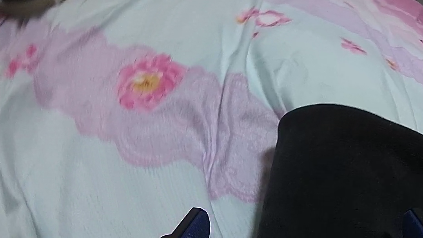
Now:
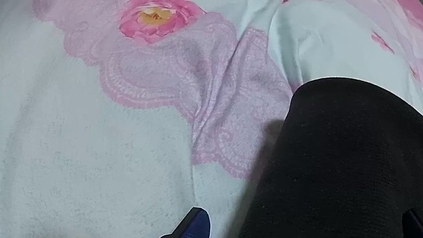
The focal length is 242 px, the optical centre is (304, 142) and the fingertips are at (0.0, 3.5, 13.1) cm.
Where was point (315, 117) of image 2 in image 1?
[297, 146]
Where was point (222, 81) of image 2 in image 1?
[217, 128]
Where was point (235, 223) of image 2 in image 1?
[253, 237]
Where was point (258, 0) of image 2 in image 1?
[230, 42]
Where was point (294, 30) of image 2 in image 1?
[269, 63]
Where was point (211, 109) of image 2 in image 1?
[214, 154]
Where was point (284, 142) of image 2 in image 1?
[276, 169]
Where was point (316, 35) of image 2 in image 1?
[289, 61]
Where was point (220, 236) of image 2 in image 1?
out of view
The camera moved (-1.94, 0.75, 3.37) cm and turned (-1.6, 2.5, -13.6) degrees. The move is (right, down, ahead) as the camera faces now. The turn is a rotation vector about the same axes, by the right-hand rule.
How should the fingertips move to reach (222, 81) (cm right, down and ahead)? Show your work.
In image 1: (217, 128)
Lens distortion: too large to triangulate
Depth by eye ~ 16.7 cm
Right of the camera ~ -6.1 cm
Down from the camera ~ -4.5 cm
Offset = (right, down, depth) - fingertips = (-6.1, -4.5, 16.7) - (0.0, 3.5, 13.1) = (-6.1, -8.0, 3.6) cm
Between the fingers? no
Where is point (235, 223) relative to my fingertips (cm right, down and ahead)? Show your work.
In image 1: (253, 237)
Lens distortion: too large to triangulate
Depth by eye ~ 12.1 cm
Right of the camera ~ -3.7 cm
Down from the camera ~ 4.4 cm
Offset = (right, down, depth) - fingertips = (-3.7, 4.4, 12.1) - (0.0, 3.5, 13.1) = (-3.7, 0.9, -1.0) cm
Between the fingers? maybe
